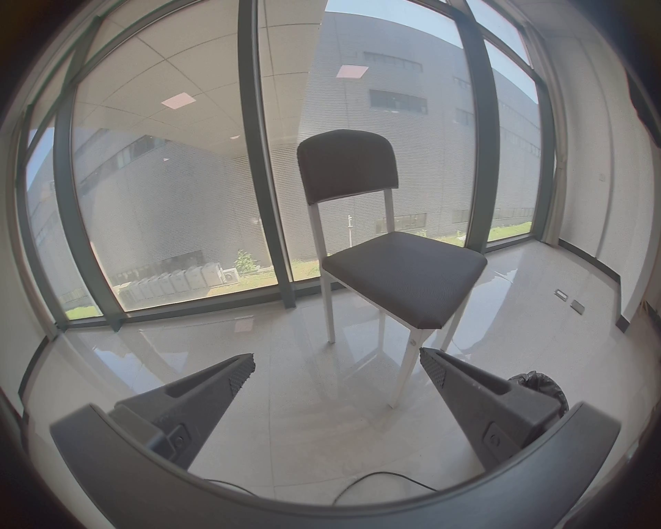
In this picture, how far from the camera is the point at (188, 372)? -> Roughly 0.60 m.
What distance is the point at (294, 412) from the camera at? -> About 0.49 m from the camera.
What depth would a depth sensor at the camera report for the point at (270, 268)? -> Depth: 1.03 m.
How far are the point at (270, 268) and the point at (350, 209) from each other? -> ~0.58 m
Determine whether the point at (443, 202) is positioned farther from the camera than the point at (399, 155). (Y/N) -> Y
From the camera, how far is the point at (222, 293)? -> About 1.02 m.
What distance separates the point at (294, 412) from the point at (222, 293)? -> I'd say 0.83 m.
